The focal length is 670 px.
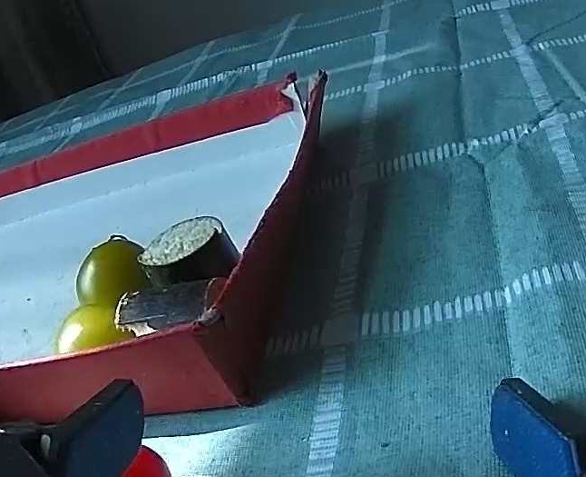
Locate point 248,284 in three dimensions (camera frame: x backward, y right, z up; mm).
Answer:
(-216, -14, -15)

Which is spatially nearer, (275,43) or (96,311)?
(96,311)

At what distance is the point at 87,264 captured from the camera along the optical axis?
257 millimetres

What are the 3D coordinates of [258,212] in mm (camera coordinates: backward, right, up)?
(-310, -15, 12)

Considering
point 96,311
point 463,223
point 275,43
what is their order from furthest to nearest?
point 275,43 > point 463,223 > point 96,311

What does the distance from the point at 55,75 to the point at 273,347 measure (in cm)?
126.5

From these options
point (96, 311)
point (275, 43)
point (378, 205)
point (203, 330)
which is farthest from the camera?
point (275, 43)

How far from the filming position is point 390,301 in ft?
0.733

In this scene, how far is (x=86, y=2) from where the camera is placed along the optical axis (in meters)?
1.349

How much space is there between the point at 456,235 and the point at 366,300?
4.2 centimetres

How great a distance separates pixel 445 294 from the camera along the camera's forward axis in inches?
8.50

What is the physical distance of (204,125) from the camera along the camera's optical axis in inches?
14.25

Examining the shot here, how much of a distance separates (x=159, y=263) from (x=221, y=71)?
0.349m

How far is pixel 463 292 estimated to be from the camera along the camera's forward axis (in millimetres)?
213

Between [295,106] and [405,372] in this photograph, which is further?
[295,106]

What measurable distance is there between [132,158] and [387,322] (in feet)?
0.708

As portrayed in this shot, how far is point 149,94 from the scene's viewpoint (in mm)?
583

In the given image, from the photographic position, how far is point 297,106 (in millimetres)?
347

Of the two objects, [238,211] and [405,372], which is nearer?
[405,372]

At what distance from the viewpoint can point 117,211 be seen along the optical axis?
364 mm

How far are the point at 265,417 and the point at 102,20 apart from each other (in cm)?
133.2

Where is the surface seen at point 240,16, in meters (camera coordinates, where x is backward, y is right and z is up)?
(-1.243, -0.101, 0.419)

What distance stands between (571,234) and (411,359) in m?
0.069
